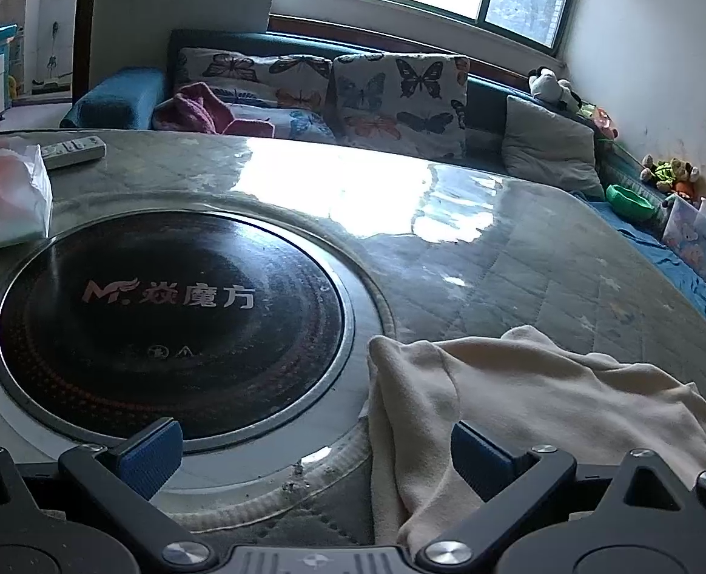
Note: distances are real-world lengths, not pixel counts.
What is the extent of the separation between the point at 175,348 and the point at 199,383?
29 mm

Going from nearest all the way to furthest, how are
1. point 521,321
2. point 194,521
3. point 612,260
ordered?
point 194,521 < point 521,321 < point 612,260

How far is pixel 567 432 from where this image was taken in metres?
0.210

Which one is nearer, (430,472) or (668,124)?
(430,472)

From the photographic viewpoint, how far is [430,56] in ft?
5.706

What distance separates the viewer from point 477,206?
519 mm

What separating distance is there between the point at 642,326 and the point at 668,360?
0.050 m

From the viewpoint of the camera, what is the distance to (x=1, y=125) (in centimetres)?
221.2

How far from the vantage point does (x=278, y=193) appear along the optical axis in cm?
42.2

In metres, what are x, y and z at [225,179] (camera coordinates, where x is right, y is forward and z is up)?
(-0.124, 0.421, 0.106)

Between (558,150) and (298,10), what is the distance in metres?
1.585

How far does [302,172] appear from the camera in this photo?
1.578 ft

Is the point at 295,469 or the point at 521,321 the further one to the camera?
the point at 521,321

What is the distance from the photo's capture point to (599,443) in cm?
20.6

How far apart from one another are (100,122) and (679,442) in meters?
1.295

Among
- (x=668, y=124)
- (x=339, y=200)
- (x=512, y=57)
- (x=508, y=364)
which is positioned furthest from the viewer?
(x=512, y=57)

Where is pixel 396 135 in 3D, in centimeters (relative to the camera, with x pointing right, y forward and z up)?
(18.9, 180.2, 63.4)

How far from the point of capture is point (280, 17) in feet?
6.357

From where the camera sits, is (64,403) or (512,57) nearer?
(64,403)

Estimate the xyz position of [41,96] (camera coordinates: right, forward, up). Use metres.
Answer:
(-2.600, 2.904, 1.692)

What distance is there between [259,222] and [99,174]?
182 millimetres

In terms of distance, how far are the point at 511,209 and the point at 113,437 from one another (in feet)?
1.679

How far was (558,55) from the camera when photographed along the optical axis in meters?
2.691
